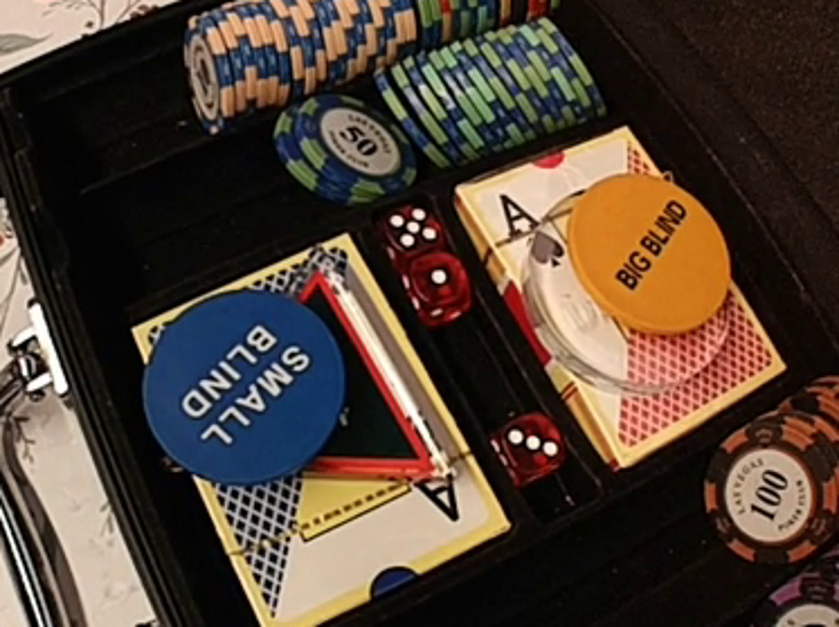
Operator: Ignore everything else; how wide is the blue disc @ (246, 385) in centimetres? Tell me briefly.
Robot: Close to 4.7 centimeters.
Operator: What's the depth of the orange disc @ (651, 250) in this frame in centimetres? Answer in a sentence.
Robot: The depth is 18.9 centimeters.
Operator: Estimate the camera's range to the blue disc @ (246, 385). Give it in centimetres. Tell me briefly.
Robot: Close to 17.8 centimeters.
